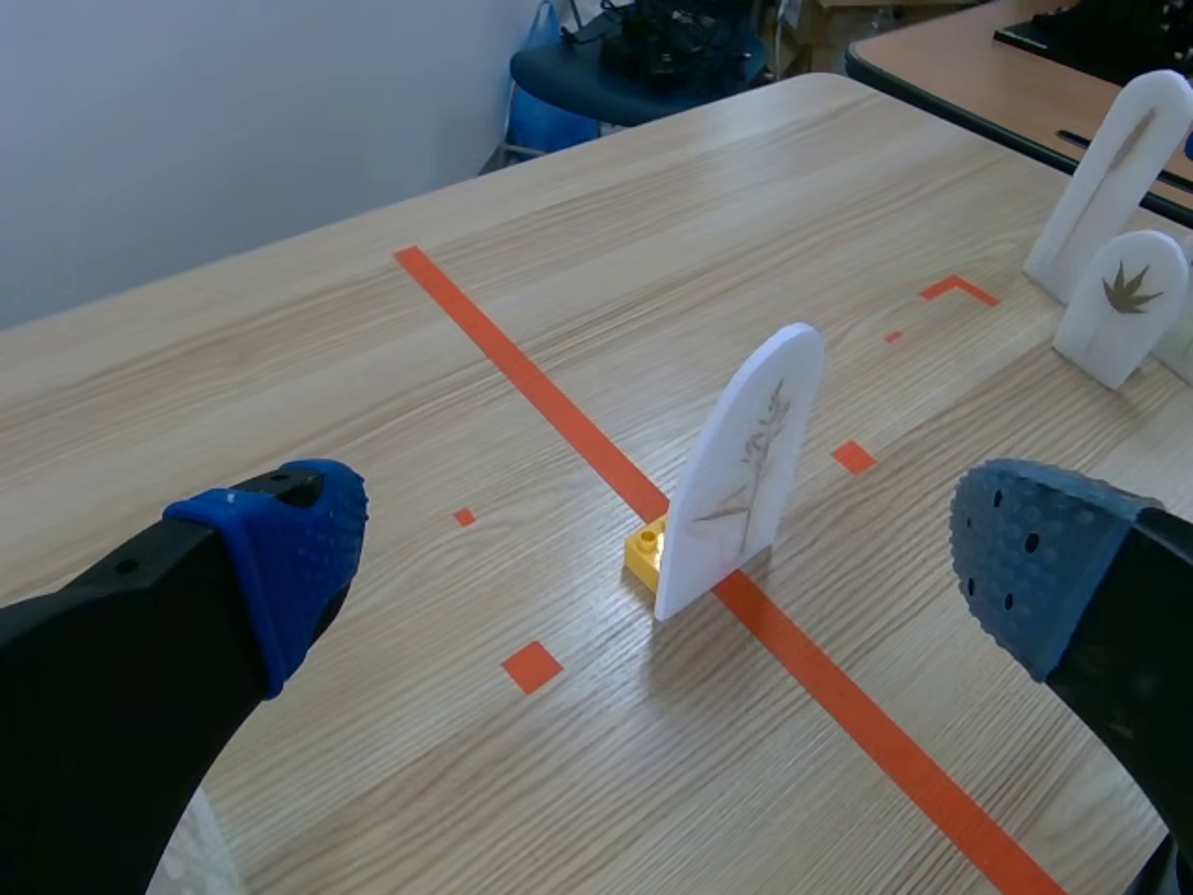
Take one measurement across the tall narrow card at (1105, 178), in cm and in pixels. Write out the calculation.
True span ≈ 4.8 cm
Endpoints: (1079, 161), (1140, 202)
Span in pixels = √((1140 - 1079)² + (202 - 161)²) = 73 px
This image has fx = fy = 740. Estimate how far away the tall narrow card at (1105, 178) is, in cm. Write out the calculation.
Distance from the camera = focal length · true span / span in pixels = 740 · 4.8 / 73 = 48.7 cm
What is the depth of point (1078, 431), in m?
0.437
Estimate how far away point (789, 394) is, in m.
0.285
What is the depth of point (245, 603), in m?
0.089
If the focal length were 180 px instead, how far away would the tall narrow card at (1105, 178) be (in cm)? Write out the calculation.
Distance from the camera = focal length · true span / span in pixels = 180 · 4.8 / 73 = 11.8 cm
